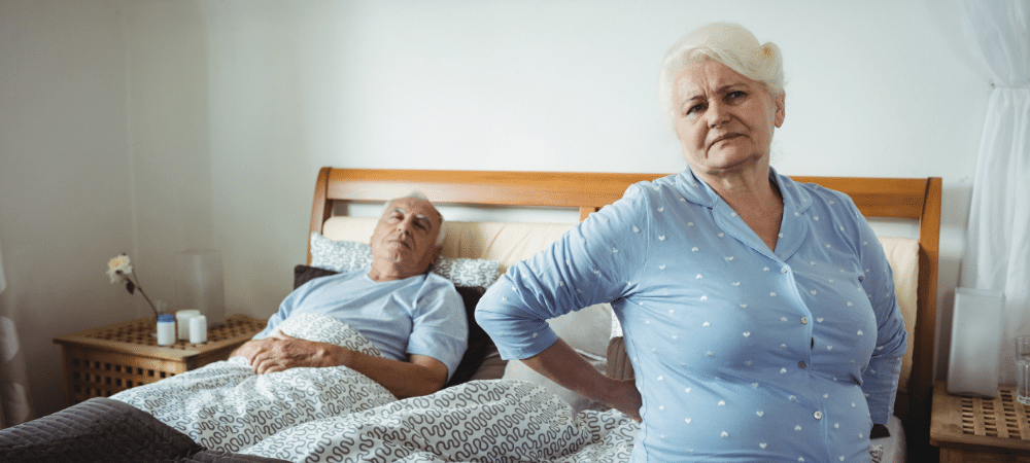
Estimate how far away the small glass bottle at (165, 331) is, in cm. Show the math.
Edge pixels: (165, 313), (166, 345)
Actual span ~ 11.5 cm
Apparent span = sqrt((166 - 165)**2 + (345 - 313)**2) = 32 px
Focal length ~ 690 px
Depth = focal length * actual span / apparent span = 690 * 11.5 / 32 = 248.0 cm
